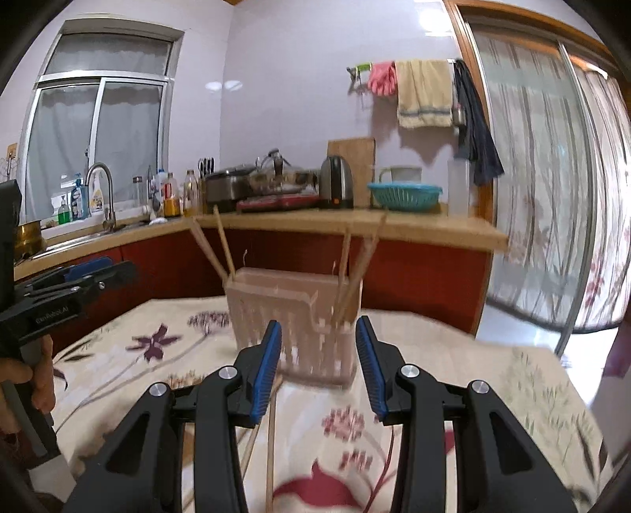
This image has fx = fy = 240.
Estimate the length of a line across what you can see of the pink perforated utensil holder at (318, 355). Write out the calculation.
Real size ~ 15.5 cm
Edge pixels: (285, 378), (295, 272)
Size in pixels = sqrt((295 - 285)**2 + (378 - 272)**2) = 106 px
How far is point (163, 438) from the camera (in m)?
0.05
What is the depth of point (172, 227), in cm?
87.9
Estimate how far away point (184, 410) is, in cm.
6.4
